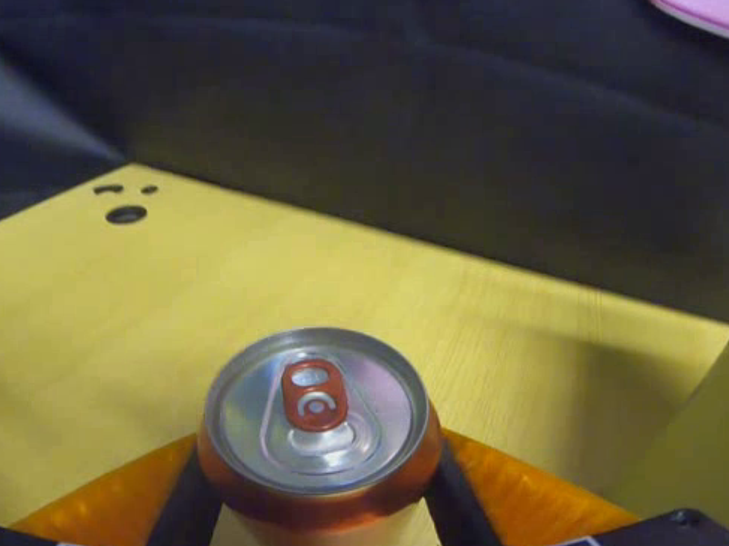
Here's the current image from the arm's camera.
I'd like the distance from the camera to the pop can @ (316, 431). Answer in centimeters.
9.7 centimeters
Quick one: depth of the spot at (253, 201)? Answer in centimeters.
62.0 centimeters
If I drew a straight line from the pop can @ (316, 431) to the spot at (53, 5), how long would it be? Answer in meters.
0.654 meters
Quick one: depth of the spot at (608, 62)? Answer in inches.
12.0 inches
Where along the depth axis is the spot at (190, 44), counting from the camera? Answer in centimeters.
43.5 centimeters
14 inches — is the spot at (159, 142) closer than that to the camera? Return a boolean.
false
